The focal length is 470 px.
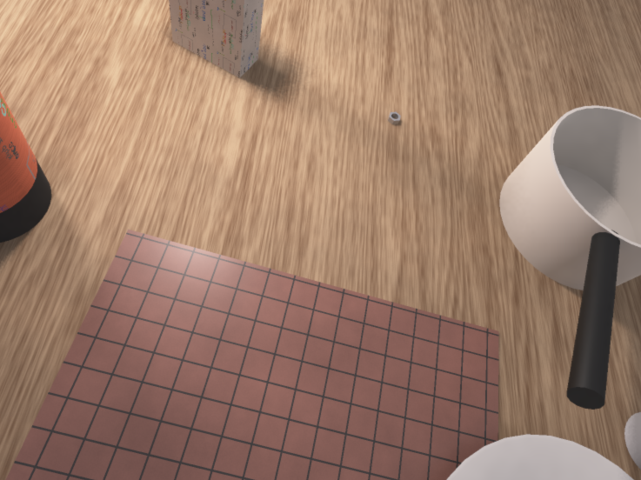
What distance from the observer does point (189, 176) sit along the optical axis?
458 mm

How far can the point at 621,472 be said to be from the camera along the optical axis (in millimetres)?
384

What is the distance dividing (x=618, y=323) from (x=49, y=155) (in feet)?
1.918

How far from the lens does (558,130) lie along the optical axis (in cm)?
49.8

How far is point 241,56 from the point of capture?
0.506 meters

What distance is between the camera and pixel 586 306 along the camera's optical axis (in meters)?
0.352

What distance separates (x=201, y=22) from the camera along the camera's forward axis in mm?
494

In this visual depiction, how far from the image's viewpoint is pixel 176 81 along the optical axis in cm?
51.2

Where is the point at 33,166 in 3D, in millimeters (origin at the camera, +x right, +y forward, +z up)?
(-233, 377, 60)

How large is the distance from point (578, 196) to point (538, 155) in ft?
0.409

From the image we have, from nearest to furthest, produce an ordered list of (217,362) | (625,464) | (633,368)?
(217,362), (625,464), (633,368)

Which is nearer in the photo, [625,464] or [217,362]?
[217,362]

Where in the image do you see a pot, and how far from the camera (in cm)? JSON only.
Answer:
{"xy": [564, 233], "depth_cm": 43.8}

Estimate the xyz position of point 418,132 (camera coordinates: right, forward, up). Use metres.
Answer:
(0.115, 0.547, 0.126)

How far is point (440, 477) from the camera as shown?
1.223 ft

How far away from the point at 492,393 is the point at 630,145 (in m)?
0.317

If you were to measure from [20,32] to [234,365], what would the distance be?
43.2cm

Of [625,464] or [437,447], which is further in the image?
[625,464]
